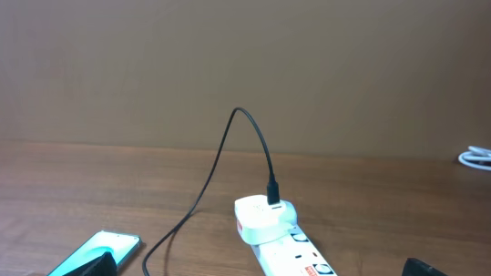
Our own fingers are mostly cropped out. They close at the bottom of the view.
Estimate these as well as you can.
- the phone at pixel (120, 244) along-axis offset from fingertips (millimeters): 220
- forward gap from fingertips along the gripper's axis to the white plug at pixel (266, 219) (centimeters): 20.8
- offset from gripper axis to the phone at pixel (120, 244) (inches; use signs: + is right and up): (-6.9, -6.9)
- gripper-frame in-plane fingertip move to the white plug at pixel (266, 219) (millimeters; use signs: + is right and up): (7, -128)
